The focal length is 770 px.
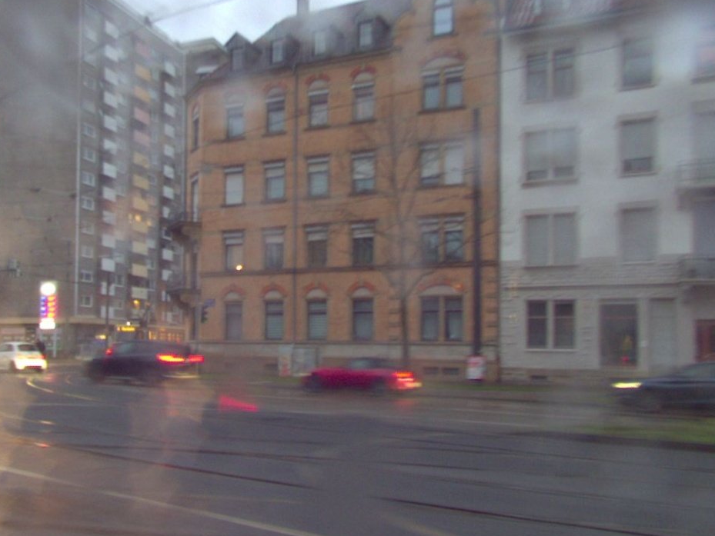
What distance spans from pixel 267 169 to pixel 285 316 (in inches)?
291

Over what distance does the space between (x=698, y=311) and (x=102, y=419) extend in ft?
84.9

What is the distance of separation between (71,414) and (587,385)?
2406cm

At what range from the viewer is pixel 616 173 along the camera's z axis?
34.0 meters

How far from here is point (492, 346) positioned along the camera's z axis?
34.8 metres

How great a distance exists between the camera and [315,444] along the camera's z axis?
11.3 metres

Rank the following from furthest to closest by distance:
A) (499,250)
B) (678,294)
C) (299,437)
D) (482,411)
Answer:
(499,250), (678,294), (482,411), (299,437)

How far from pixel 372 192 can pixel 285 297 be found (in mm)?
9549

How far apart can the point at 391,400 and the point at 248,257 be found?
1724 cm

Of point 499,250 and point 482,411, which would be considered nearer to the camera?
point 482,411

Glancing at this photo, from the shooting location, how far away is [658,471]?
32.7ft

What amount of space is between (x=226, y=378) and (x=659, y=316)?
18.2m

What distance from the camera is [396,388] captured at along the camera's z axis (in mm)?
24269

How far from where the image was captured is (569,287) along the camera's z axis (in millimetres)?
34129

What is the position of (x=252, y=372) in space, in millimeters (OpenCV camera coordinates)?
(-5329, 5163, 38590)

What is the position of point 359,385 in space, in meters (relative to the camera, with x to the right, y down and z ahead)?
(0.02, 3.65, 24.73)

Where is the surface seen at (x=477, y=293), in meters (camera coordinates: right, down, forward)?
(5.12, 1.14, 35.32)

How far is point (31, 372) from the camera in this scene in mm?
33743

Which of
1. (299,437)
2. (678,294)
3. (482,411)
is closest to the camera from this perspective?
(299,437)

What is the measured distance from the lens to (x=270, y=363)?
3826cm

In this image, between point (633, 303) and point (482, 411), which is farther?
point (633, 303)

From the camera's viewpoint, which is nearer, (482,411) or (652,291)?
(482,411)

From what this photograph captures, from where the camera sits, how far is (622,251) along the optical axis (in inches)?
1331
